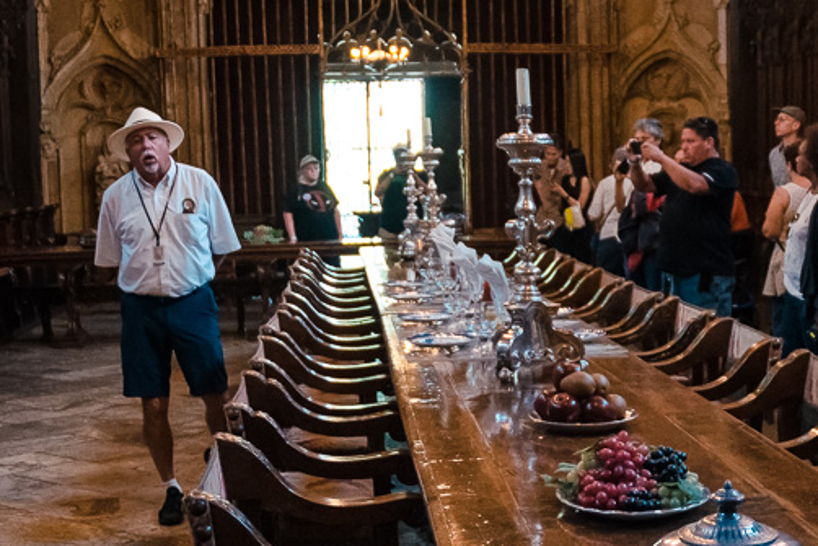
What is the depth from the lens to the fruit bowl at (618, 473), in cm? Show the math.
Edges: (546, 481), (709, 493)
Physical size across the view ≈ 31.9 cm
Size in pixels = √((709 - 546)² + (493 - 481)²) = 163 px
Focal length ≈ 1480 px
Depth = focal length × physical size / size in pixels = 1480 × 31.9 / 163 = 289.6 cm
